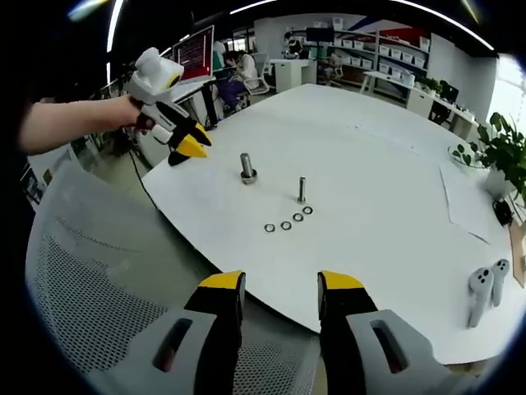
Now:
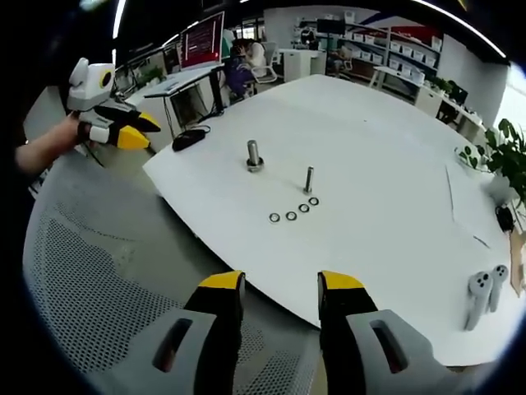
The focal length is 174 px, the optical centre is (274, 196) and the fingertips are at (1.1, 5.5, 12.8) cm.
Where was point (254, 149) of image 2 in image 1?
[247, 162]
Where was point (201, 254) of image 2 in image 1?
[199, 264]
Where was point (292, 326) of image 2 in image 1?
[291, 333]
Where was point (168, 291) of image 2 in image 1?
[165, 300]
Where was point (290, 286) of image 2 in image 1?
[288, 294]
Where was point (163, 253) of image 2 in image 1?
[162, 263]
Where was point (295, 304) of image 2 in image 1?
[294, 311]
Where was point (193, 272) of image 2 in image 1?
[191, 281]
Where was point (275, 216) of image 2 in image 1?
[270, 226]
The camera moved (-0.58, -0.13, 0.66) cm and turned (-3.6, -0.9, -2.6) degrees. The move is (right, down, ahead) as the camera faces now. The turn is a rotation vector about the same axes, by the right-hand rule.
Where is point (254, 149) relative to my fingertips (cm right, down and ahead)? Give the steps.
Same point in image 1: (247, 162)
Lens distortion: small
Without the rotation = (247, 162) rotated by (3.6, 0.9, 2.6) degrees = (251, 149)
Disparity in x = 251 - 254 = -3 px, too small to triangulate
Depth ≈ 33.2 cm
Right of the camera ≈ -4.1 cm
Down from the camera ≈ -9.2 cm
Offset = (right, down, depth) - fingertips = (-4.1, -9.2, 33.2) - (1.1, 5.5, 12.8) = (-5.2, -14.7, 20.4) cm
Is that point where the fingertips would close? no
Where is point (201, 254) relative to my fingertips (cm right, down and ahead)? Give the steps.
Same point in image 1: (199, 264)
Lens distortion: too large to triangulate
Depth ≈ 26.7 cm
Right of the camera ≈ -12.5 cm
Down from the camera ≈ 10.0 cm
Offset = (right, down, depth) - fingertips = (-12.5, 10.0, 26.7) - (1.1, 5.5, 12.8) = (-13.6, 4.5, 13.9) cm
Is that point where the fingertips would close? no
